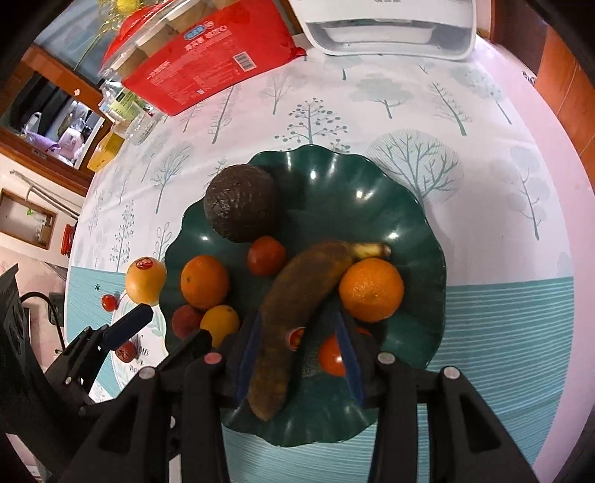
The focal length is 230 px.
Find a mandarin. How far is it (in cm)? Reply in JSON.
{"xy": [371, 290], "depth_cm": 12.5}
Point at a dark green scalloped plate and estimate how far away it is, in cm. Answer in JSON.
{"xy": [409, 208], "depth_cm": 14.0}
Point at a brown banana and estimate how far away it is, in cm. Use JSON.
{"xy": [298, 316], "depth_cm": 13.6}
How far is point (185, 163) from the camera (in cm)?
27.7
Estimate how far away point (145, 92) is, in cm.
25.5
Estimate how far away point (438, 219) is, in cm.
15.3
